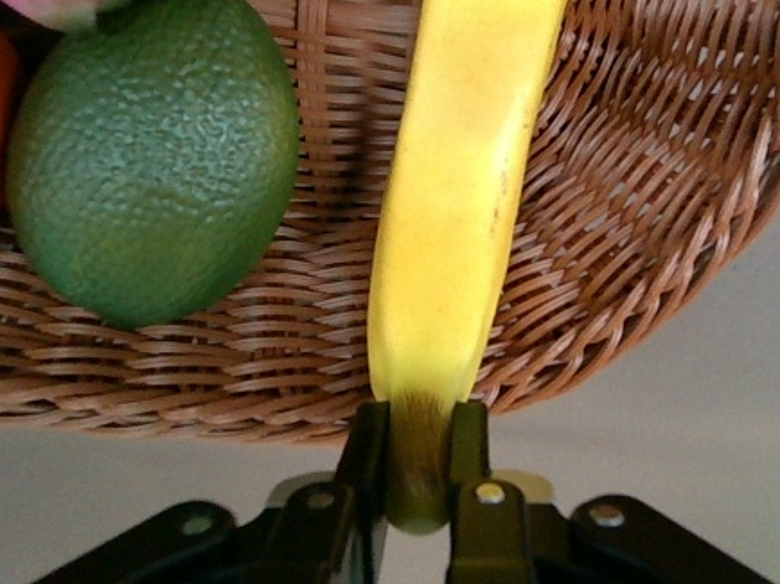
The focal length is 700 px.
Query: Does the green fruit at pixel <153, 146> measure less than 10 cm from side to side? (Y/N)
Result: Y.
